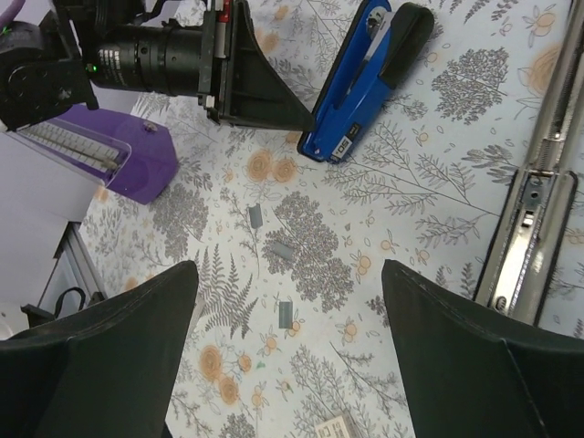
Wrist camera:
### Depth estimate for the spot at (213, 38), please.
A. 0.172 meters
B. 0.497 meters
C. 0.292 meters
C. 0.292 meters

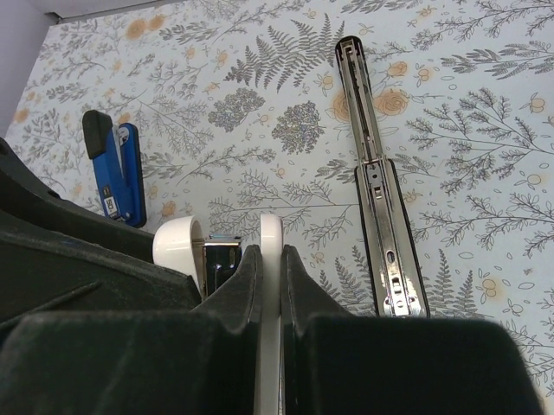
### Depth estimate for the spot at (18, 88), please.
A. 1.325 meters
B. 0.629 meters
B. 0.629 meters

